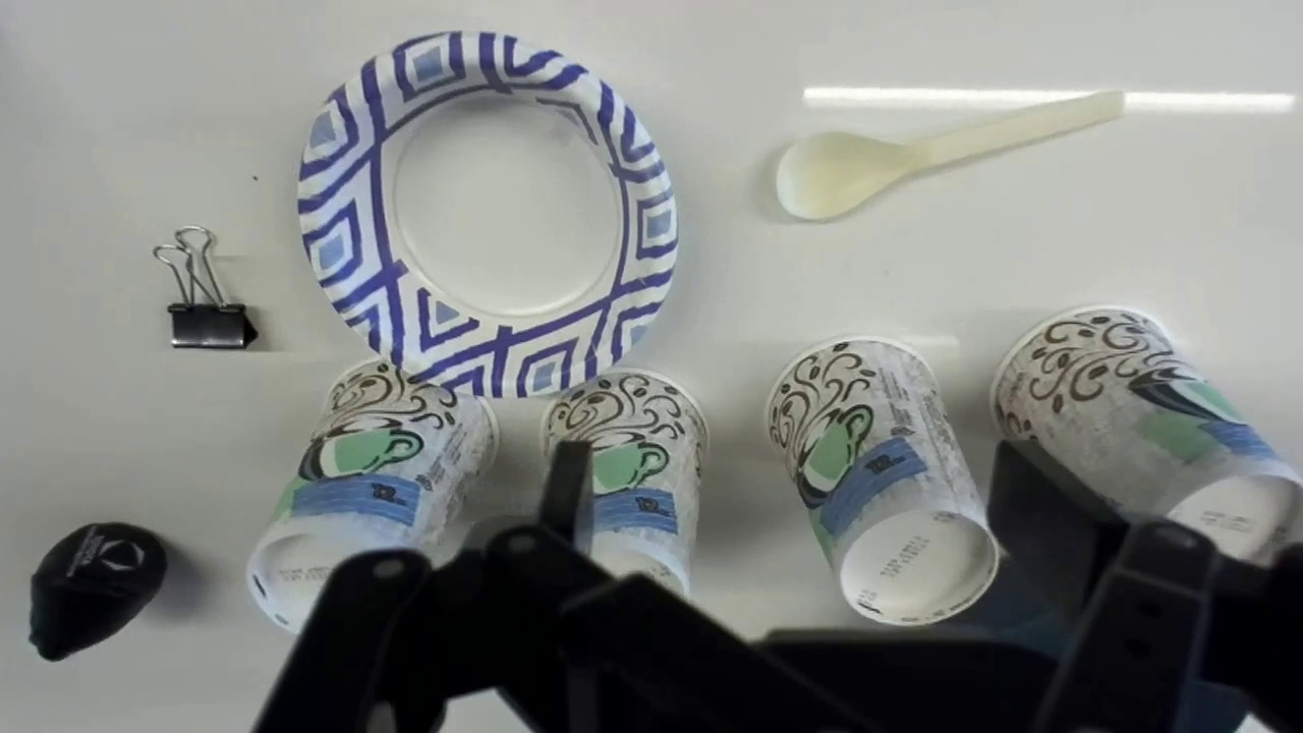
Vertical direction in the photo, the patterned paper plate at pixel <441, 308> to the spoon at pixel <839, 166>: up.
Moving the patterned paper plate at pixel <441, 308> over to the binder clip at pixel <210, 324> requires a horizontal shift in the frame to the left.
If the robot picked up the binder clip at pixel <210, 324>, it would carry it to the spoon at pixel <839, 166> by moving it to the right in the frame.
Vertical direction in the photo, the binder clip at pixel <210, 324> to the spoon at pixel <839, 166>: up.
